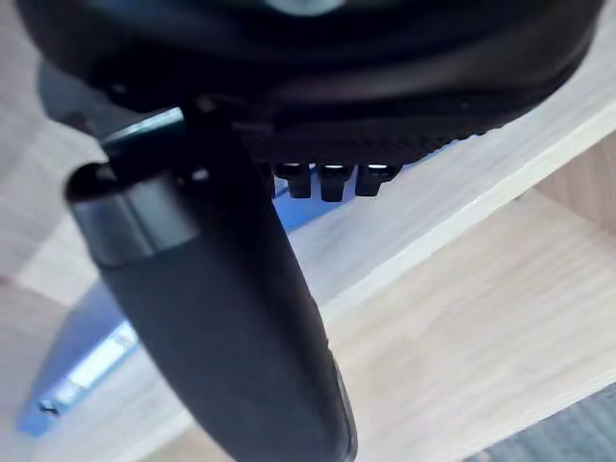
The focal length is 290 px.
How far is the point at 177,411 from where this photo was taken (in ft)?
0.689

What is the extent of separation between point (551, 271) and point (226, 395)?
56.2cm

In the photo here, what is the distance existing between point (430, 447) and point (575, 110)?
49.7 cm

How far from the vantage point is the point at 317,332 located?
0.068m

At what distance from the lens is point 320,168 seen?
0.375 ft

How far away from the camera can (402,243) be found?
0.576 ft

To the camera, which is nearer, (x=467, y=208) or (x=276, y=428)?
(x=276, y=428)

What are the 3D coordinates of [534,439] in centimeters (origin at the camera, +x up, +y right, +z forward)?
(-29.5, 31.6, 41.1)

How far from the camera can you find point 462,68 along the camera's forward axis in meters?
0.046

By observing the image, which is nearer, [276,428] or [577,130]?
[276,428]

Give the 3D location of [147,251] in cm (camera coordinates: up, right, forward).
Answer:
(-0.3, -2.6, 4.6)

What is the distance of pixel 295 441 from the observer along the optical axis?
6.7 centimetres

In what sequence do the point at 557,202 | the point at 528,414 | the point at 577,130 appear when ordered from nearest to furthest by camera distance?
the point at 577,130 → the point at 528,414 → the point at 557,202

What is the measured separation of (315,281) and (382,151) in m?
0.148

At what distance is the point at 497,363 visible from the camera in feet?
1.466

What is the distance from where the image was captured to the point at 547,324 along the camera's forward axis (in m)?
0.433

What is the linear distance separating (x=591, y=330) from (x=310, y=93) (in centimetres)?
54.4

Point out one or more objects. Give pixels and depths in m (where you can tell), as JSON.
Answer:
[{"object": "pale shelf board", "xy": [462, 288], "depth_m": 0.531}, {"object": "folder", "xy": [87, 356]}]
